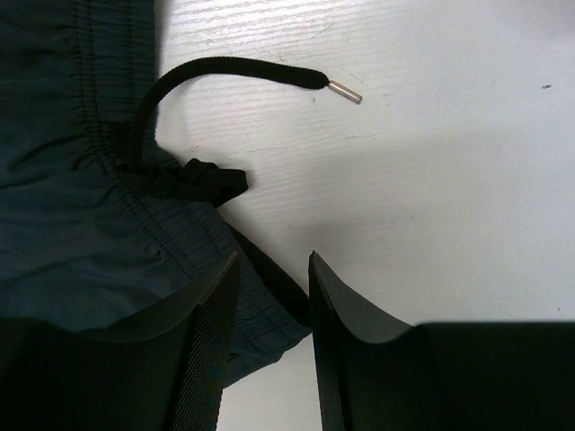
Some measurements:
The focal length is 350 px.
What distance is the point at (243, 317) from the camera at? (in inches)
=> 8.6 in
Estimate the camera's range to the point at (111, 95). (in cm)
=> 19.6 cm
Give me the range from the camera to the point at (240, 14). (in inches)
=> 7.4 in
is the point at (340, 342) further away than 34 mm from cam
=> yes
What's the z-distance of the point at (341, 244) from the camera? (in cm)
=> 23.3 cm
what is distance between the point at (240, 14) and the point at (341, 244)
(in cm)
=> 14.8 cm
